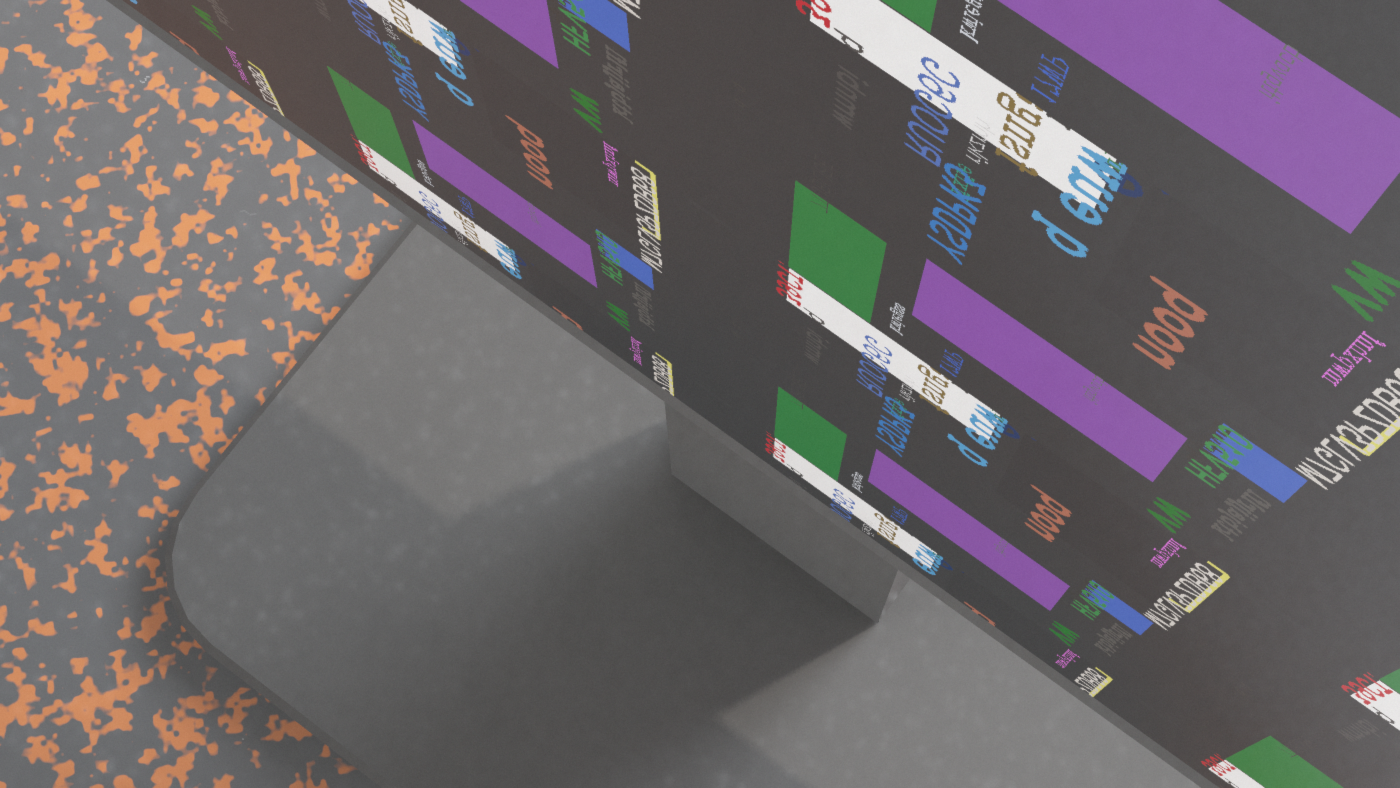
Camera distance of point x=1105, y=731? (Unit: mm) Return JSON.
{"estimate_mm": 482}
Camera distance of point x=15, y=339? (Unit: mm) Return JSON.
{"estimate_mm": 518}
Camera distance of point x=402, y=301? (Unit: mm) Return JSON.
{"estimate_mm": 508}
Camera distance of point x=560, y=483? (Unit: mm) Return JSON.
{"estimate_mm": 497}
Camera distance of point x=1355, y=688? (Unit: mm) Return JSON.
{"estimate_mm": 270}
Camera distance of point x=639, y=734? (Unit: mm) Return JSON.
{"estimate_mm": 483}
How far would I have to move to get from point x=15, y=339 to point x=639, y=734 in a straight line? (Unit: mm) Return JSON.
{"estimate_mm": 169}
